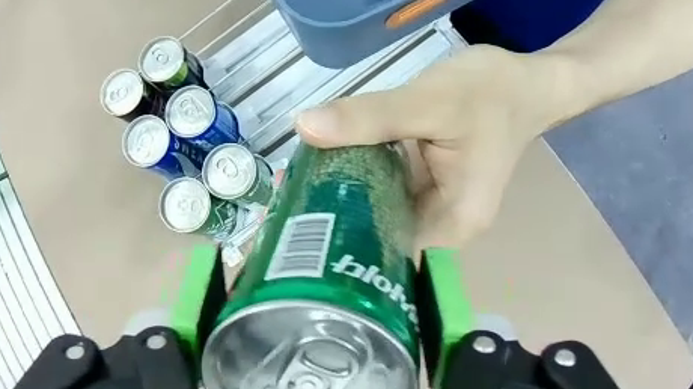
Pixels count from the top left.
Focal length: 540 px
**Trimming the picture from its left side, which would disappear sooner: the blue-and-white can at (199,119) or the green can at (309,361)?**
The blue-and-white can

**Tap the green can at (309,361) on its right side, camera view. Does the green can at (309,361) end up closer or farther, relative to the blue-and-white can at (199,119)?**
Closer

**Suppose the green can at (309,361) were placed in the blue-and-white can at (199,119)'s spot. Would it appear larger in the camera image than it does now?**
No

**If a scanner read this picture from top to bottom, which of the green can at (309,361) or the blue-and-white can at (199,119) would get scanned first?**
The blue-and-white can

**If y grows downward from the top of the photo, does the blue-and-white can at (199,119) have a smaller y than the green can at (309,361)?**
Yes

